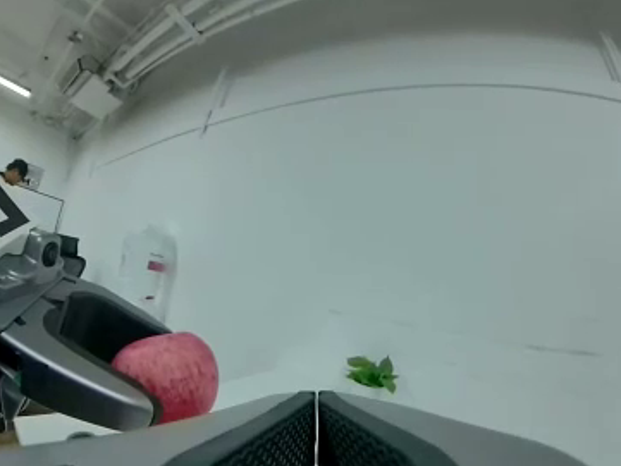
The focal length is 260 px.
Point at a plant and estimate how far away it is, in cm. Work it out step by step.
Position in the image: (381, 375)
Edges: (348, 374), (398, 374)
Size in pixels = 398 − 348 = 50 px
True size ≈ 16.6 cm
Depth = focal length × true size ÷ size in pixels = 260 × 16.6 ÷ 50 = 86.3 cm
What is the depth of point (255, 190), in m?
1.30
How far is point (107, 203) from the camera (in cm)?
210.0
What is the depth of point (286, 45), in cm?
148.7
